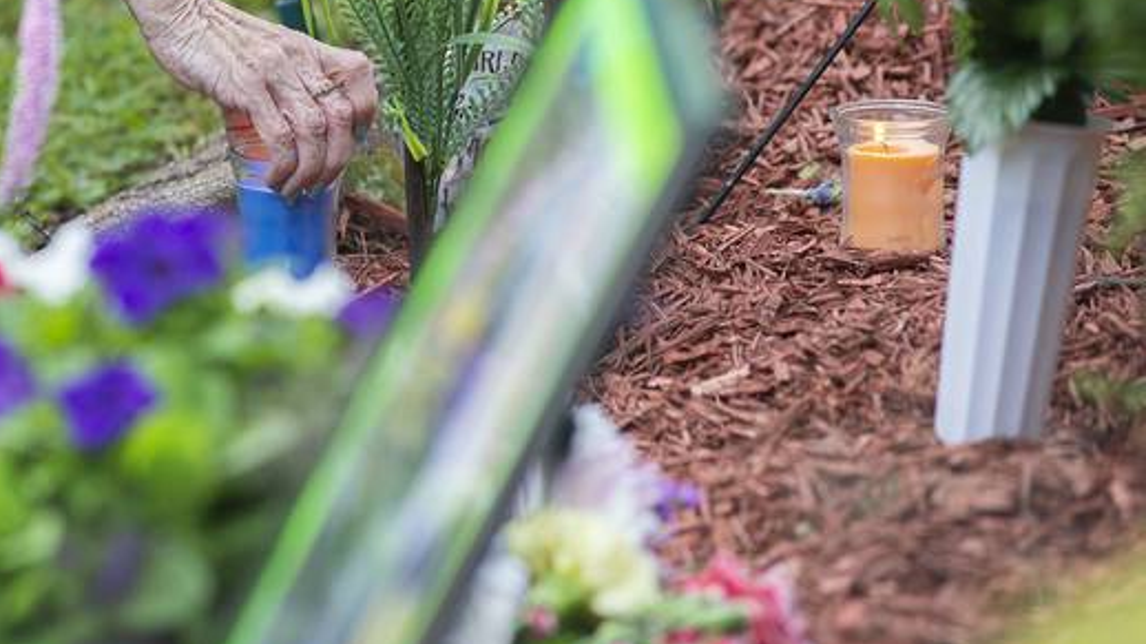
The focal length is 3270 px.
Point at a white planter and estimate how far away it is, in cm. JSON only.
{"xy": [1014, 279], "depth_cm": 178.9}
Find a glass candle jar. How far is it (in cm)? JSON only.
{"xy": [892, 175], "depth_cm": 213.0}
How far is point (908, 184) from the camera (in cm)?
213.1
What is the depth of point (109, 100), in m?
2.868
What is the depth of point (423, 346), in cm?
157.1
